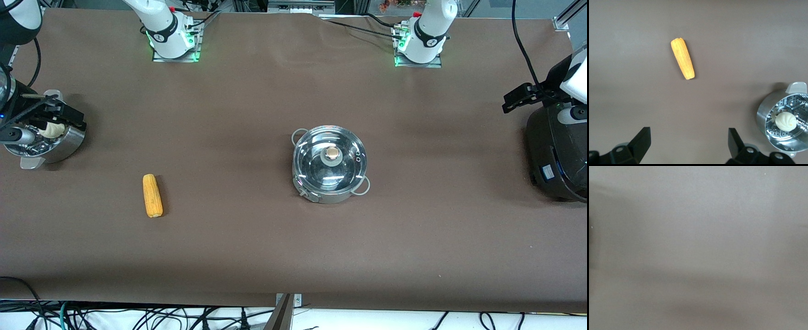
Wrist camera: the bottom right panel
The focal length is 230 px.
Prompt: Tell me the distance from the camera to point x=720, y=216. No need to be exact.
Response: 56cm

Prompt: Report the depth value at point x=784, y=308. No need to be exact.
Response: 57cm

Prompt: Give me the range from the camera to point x=781, y=198. No need to be exact.
Response: 55cm

Prompt: Roughly how far is point x=720, y=216 from point x=648, y=260 in the actual scene? No need to be exact.
Response: 21cm

Prompt: Please tell me the depth of point x=782, y=224 as seen from the camera. No need to be exact.
Response: 55cm

Prompt: If I'm looking through this camera, how far away is point x=683, y=324? No need to be exact.
Response: 60cm

Prompt: Are the camera and point x=648, y=260 less than 20cm apart? Answer yes or no.
Response: no

